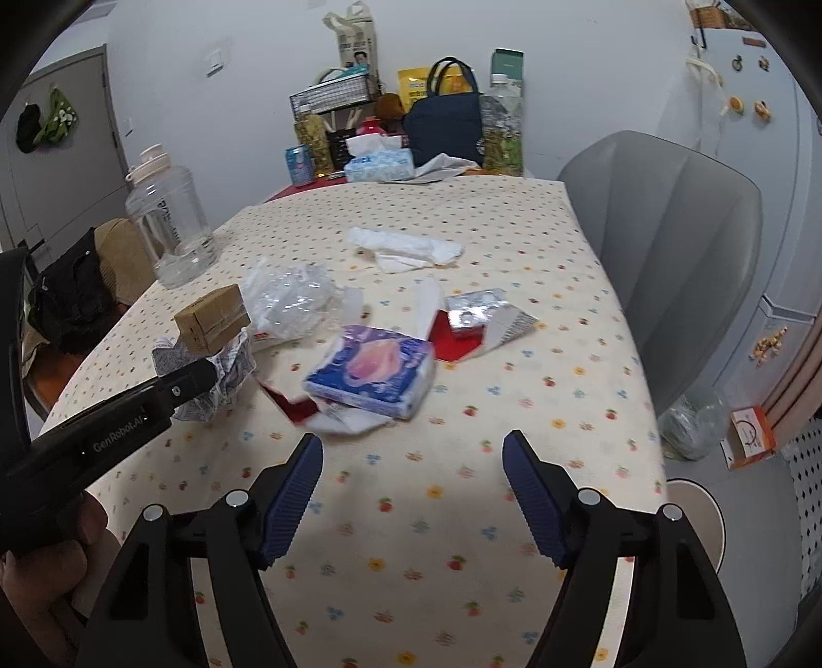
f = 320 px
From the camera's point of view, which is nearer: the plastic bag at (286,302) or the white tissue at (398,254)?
The plastic bag.

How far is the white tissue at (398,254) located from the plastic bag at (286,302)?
12.7 cm.

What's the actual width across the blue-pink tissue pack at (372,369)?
7.2 cm.

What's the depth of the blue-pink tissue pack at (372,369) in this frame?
18.7 cm.

